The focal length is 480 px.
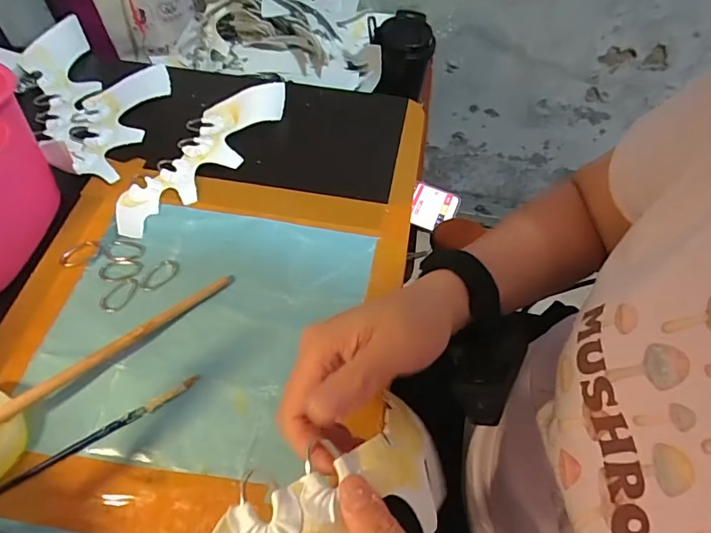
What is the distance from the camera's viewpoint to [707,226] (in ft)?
0.789

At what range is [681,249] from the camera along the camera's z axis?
25.1 centimetres

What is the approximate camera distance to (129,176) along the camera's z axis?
480mm

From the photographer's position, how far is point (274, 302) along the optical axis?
41.1 cm

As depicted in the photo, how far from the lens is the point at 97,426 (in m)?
0.346

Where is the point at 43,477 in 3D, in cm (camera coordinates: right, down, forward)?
(-21.6, 14.6, 32.7)

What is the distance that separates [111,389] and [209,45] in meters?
0.527

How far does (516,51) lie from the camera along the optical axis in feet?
3.111

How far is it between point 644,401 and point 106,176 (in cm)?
48.4

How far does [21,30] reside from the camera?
2.378ft

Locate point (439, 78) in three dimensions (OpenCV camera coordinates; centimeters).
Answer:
(18.2, -41.1, 104.8)

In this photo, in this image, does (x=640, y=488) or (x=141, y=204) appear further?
(x=141, y=204)

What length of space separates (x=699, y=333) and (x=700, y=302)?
0.051 ft

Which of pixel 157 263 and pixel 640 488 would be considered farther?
pixel 157 263

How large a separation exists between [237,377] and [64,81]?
1.386 ft

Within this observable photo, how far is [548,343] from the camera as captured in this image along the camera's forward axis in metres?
0.400

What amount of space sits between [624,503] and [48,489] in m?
0.353

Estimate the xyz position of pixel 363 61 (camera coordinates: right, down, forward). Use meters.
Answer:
(0.012, -0.332, 0.777)

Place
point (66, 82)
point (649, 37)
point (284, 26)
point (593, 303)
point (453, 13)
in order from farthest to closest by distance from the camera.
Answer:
1. point (453, 13)
2. point (649, 37)
3. point (284, 26)
4. point (66, 82)
5. point (593, 303)

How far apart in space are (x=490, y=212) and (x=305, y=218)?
0.912 meters

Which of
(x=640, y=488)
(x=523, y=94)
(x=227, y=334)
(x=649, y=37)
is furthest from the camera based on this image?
(x=523, y=94)

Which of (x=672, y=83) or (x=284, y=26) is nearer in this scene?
(x=284, y=26)

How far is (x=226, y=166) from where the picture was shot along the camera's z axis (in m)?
0.496
